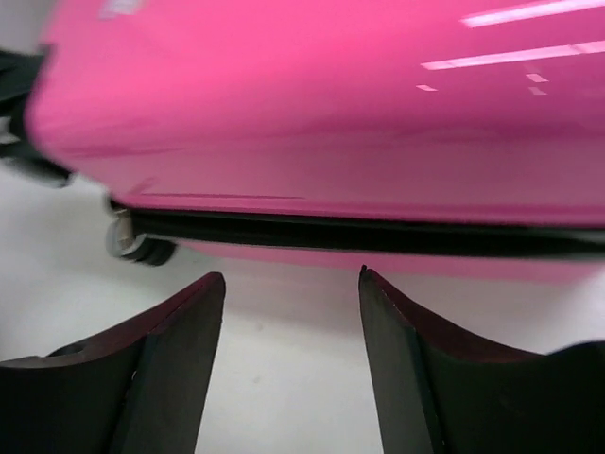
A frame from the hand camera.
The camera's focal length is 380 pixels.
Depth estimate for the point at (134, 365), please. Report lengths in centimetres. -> 7.3 cm
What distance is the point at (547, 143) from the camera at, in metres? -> 0.129 m
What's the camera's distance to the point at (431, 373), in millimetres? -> 67 mm
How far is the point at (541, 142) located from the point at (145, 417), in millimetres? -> 145 mm
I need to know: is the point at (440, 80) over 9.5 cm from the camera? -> yes
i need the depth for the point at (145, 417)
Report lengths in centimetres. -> 7.8 cm
